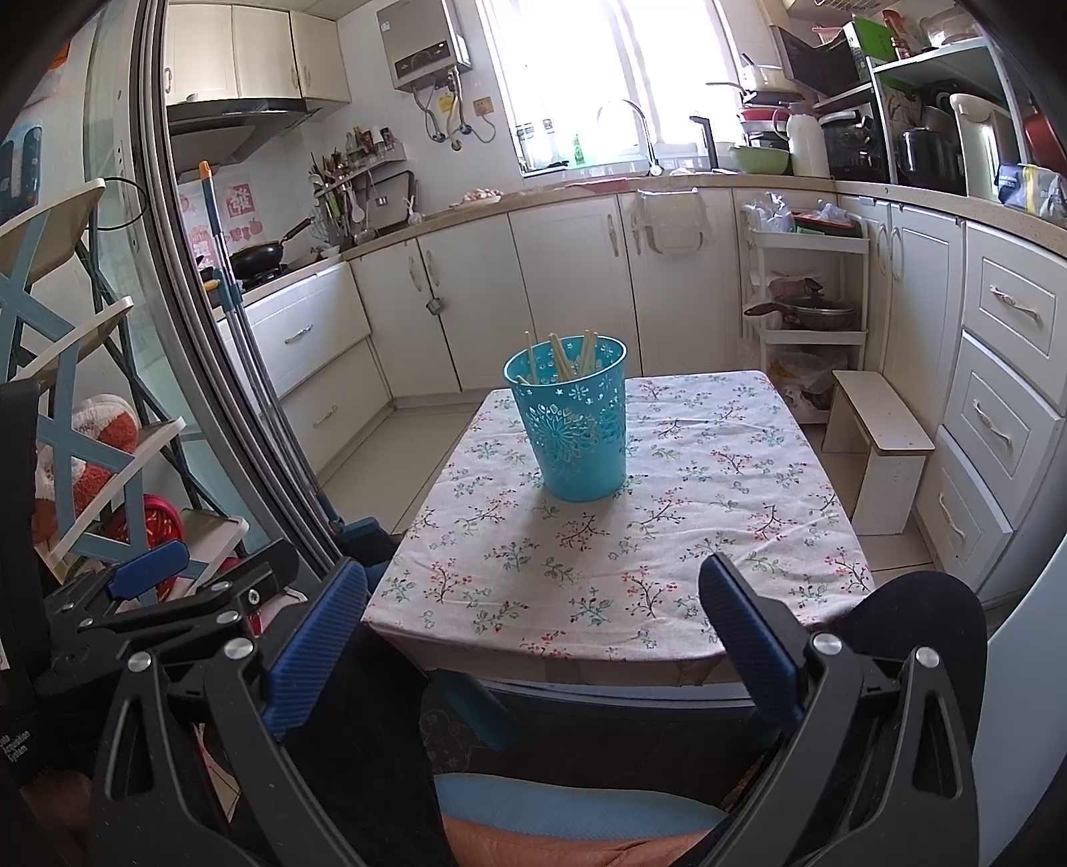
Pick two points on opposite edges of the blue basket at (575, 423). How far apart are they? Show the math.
Actual size ≈ 10.7 cm
Opposite edges: (525, 425), (625, 416)
Size in pixels = sqrt((625 - 525)^2 + (425 - 416)^2) = 100 px
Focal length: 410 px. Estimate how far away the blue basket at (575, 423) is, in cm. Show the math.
Depth = focal length * actual size / size in pixels = 410 * 10.7 / 100 = 43.9 cm
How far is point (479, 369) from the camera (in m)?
1.60
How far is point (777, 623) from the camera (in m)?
0.07
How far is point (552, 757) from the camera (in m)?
0.56
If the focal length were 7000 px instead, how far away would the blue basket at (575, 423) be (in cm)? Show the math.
Depth = focal length * actual size / size in pixels = 7000 * 10.7 / 100 = 749.0 cm
